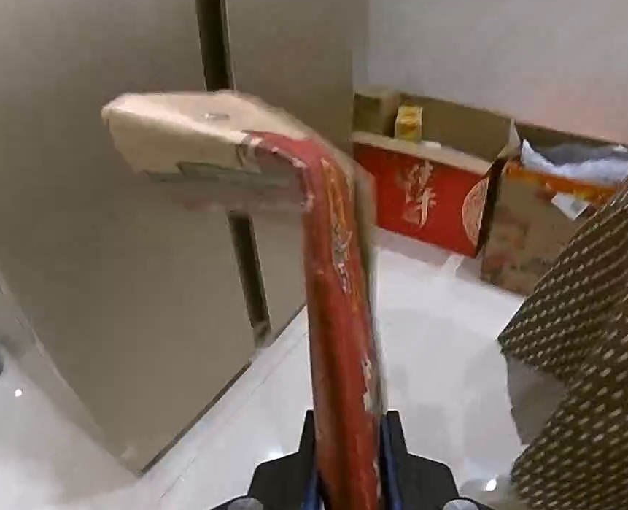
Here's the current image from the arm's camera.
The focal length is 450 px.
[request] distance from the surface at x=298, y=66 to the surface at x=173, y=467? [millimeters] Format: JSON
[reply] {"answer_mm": 862}
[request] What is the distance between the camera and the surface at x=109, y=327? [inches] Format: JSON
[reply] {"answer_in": 25.8}
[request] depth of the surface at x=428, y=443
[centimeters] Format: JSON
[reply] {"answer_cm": 85.3}
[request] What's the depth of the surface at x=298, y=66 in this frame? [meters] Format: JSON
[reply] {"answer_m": 0.861}
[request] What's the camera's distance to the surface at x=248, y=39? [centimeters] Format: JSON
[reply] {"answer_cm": 71.5}
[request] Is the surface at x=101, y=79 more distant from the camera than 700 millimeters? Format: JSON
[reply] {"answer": false}
